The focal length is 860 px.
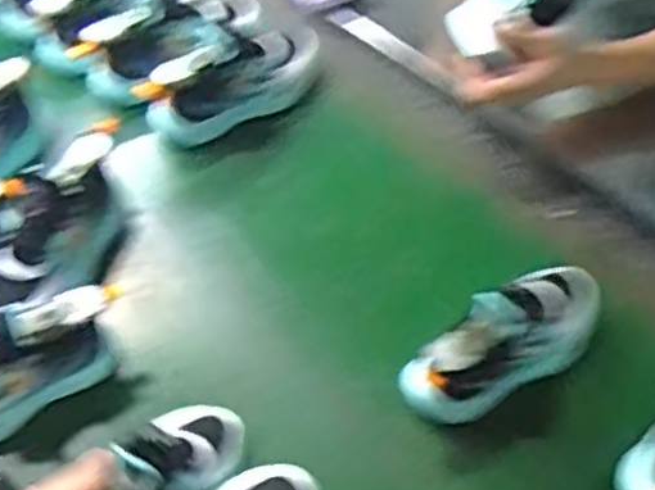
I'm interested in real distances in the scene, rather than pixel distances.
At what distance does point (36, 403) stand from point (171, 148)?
34.5 cm

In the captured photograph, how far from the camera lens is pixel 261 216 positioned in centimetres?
98.8

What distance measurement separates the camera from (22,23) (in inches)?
41.32

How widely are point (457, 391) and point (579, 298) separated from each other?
0.167 m

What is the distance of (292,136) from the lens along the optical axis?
1.044 metres

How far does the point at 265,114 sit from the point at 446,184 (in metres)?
0.230

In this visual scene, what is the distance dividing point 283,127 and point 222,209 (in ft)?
0.445

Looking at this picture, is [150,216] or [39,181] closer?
[39,181]

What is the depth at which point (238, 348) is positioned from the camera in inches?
35.43

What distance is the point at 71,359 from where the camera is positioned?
31.50 inches

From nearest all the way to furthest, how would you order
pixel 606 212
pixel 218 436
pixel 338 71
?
pixel 218 436, pixel 606 212, pixel 338 71

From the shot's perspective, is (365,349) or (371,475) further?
(365,349)

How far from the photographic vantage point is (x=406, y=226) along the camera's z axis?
995mm

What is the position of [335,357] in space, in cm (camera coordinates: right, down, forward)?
(0.8, 11.7, 90.0)

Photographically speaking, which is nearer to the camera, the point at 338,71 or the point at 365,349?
the point at 365,349

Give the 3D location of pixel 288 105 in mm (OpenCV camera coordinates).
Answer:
(-48, -168, 1058)

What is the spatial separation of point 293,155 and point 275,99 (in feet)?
0.242

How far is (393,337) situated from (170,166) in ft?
1.074

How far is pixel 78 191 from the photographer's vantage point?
2.834 feet

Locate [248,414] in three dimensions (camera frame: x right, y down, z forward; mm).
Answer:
(-78, 169, 847)

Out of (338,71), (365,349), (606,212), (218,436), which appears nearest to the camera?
(218,436)

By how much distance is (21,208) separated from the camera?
0.858 metres

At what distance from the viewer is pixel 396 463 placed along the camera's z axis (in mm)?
810
